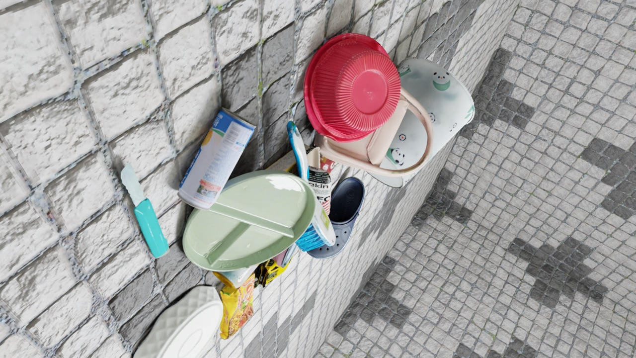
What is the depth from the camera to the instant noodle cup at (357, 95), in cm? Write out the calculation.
Opposite edges: (351, 33), (351, 142)
Real size across the view: about 18.8 cm
Apparent size = 142 - 33 = 109 px
Focal length: about 460 px
Depth = focal length * real size / apparent size = 460 * 18.8 / 109 = 79.3 cm
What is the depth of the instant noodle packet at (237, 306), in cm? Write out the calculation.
Opposite edges: (253, 274), (222, 338)
Real size across the view: about 15.3 cm
Apparent size = sqrt((253 - 222)^2 + (338 - 274)^2) = 71 px
Depth = focal length * real size / apparent size = 460 * 15.3 / 71 = 99.1 cm
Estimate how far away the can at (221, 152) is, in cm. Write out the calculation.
Opposite edges: (239, 116), (191, 206)
Real size across the view: about 13.9 cm
Apparent size = sqrt((239 - 191)^2 + (206 - 116)^2) = 102 px
Depth = focal length * real size / apparent size = 460 * 13.9 / 102 = 62.7 cm
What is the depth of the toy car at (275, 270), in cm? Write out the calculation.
Opposite edges: (254, 287), (291, 257)
Real size across the view: about 11.6 cm
Apparent size = sqrt((291 - 254)^2 + (287 - 257)^2) = 48 px
Depth = focal length * real size / apparent size = 460 * 11.6 / 48 = 111.2 cm
